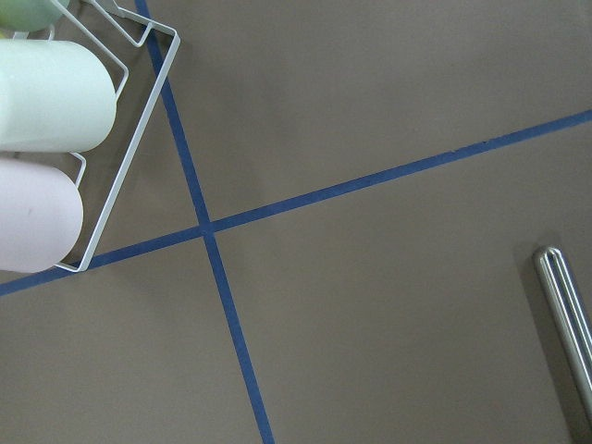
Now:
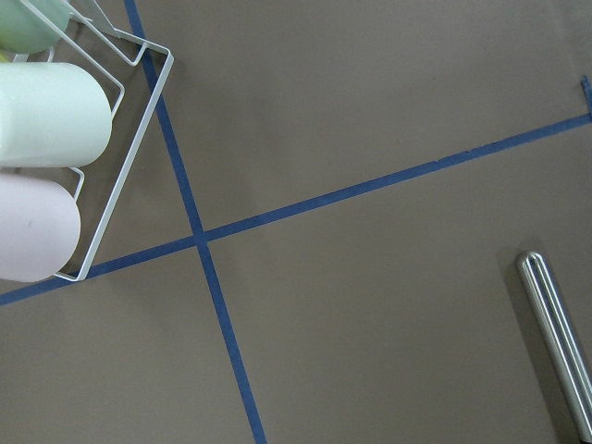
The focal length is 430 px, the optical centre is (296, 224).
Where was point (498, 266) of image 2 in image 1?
[514, 262]
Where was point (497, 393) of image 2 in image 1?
[511, 392]
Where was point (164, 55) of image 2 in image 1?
[170, 36]
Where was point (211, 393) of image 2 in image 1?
[216, 389]
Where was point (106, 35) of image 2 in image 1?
[111, 14]
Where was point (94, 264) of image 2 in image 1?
[96, 254]
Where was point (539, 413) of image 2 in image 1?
[554, 413]
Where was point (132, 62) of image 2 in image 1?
[137, 43]
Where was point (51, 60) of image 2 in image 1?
[52, 38]
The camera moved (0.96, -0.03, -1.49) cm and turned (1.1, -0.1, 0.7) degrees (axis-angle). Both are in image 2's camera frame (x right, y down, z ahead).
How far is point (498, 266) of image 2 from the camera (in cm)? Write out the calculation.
Same point in image 1: (514, 262)
Lens distortion: small
Corrected for the turn = (514, 262) rotated by (-1.1, 0.1, -0.7) degrees = (516, 268)
Shift in x = 516 - 498 = 18 px
Pixels from centre = 516 - 296 = 220 px
Depth = (focal length × move right - pixels from centre × move ahead) / shift = (430 × 0.96 - 220 × (-1.49)) / 18 = (412.8 - (-327.8)) / 18 = 740.6 / 18 = 41.1 cm
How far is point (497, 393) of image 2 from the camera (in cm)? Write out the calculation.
Same point in image 1: (511, 392)
Lens distortion: small
Corrected for the turn = (511, 392) rotated by (-1.1, 0.1, -0.7) degrees = (516, 399)
Shift in x = 516 - 497 = 19 px
Pixels from centre = 516 - 296 = 220 px
Depth = (focal length × move right - pixels from centre × move ahead) / shift = (430 × 0.96 - 220 × (-1.49)) / 19 = (412.8 - (-327.8)) / 19 = 740.6 / 19 = 39.0 cm
